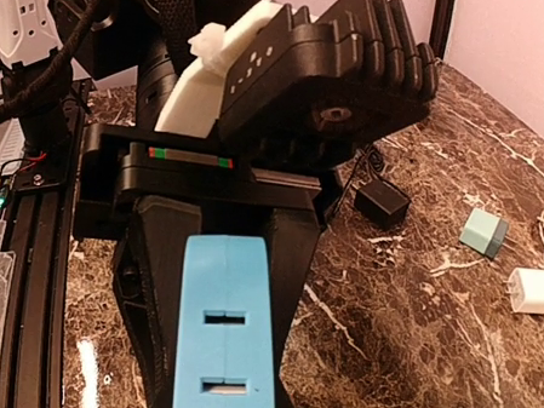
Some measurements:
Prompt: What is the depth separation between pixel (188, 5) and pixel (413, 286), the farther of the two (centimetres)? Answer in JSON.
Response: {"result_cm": 22.9}

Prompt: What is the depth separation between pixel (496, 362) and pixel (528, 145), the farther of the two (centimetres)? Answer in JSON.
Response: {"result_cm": 25.8}

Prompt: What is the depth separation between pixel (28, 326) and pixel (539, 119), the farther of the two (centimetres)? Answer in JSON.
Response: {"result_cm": 30.8}

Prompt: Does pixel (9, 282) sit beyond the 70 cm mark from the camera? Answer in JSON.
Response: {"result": false}

